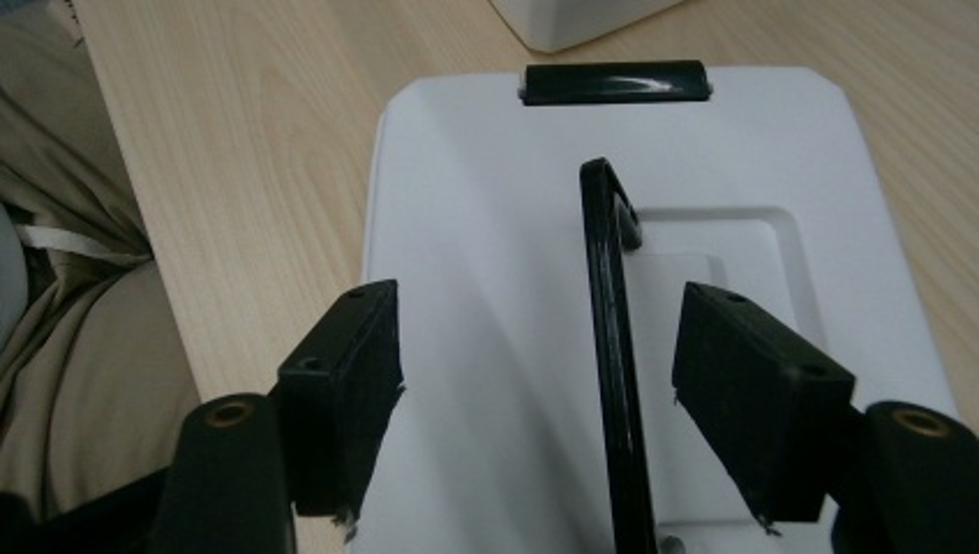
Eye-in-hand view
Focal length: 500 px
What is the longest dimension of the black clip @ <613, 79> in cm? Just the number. 6.9
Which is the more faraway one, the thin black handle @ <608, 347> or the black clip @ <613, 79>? black clip
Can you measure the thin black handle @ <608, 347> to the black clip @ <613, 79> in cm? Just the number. 11.5
